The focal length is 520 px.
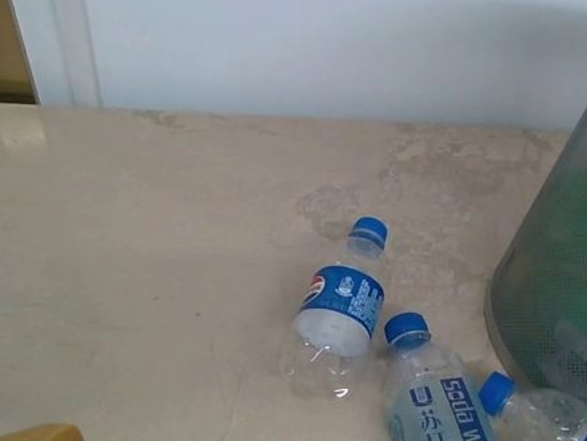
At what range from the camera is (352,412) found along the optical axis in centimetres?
36.6

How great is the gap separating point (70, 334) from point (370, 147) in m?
0.358

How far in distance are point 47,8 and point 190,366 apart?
1.211 ft

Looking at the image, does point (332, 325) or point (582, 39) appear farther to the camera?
point (582, 39)

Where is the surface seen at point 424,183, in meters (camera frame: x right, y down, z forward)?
(0.142, -0.039, 0.554)

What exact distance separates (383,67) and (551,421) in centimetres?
41.2

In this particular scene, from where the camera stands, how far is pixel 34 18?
1.716 feet

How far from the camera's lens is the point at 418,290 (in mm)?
452

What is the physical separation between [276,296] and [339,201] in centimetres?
13.4

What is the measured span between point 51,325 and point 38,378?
1.65 inches

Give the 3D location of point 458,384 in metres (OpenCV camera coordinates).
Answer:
(0.110, 0.109, 0.332)

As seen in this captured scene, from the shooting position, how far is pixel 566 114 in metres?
0.664

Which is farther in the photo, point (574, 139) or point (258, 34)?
point (258, 34)

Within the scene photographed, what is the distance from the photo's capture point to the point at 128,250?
44.2cm

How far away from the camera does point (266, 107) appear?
619 mm

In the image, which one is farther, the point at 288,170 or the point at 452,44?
the point at 452,44

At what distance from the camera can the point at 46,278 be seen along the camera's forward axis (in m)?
0.413

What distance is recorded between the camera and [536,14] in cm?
56.4

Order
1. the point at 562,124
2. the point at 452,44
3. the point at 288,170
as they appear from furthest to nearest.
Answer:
1. the point at 562,124
2. the point at 452,44
3. the point at 288,170

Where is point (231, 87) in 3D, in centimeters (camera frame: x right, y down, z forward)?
(-6.8, -14.8, 59.8)

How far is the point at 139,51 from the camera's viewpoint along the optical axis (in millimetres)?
561

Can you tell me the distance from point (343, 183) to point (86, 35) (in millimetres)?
294

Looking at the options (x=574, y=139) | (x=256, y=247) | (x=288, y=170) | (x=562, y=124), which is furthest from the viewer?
(x=562, y=124)
